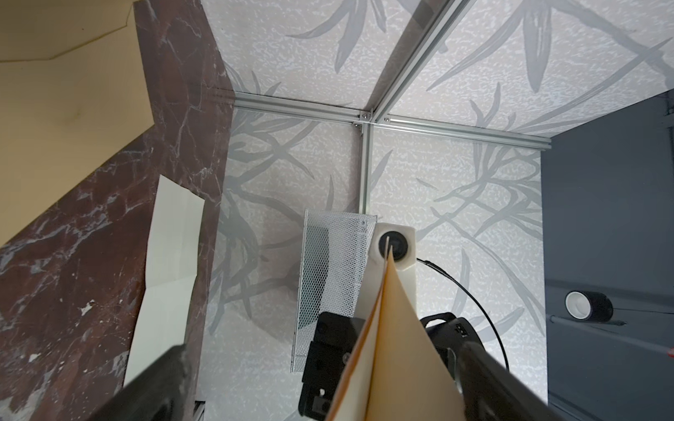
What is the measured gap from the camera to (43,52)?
16.6cm

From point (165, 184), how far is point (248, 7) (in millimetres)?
330

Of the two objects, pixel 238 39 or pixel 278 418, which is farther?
pixel 278 418

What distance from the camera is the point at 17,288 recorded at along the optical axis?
16.9 cm

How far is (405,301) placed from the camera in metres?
0.115

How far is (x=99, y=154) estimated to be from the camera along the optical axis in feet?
0.744

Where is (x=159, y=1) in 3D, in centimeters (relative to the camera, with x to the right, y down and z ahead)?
(-19.9, -22.0, 29.4)

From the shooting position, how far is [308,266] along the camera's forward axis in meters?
0.652

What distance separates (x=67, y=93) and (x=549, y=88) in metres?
0.837

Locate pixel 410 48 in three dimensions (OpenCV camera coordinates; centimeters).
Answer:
(14.4, -30.3, 55.0)

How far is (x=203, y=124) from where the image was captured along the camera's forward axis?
47.4 cm

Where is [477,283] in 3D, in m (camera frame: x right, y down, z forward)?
(0.404, 0.195, 0.835)

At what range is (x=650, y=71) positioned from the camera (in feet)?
1.851

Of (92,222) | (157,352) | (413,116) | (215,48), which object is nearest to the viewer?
(92,222)

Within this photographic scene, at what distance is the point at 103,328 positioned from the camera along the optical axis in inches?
10.24

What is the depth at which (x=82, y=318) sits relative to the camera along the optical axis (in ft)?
0.759

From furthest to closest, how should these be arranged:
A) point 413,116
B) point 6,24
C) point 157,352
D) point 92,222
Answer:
point 413,116 > point 157,352 > point 92,222 > point 6,24

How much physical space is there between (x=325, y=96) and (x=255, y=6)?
299 millimetres

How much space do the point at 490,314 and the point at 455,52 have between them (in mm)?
668

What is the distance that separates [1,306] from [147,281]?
171 millimetres

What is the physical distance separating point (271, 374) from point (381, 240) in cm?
64.9

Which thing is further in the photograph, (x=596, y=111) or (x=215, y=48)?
(x=596, y=111)

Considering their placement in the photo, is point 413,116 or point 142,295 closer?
point 142,295
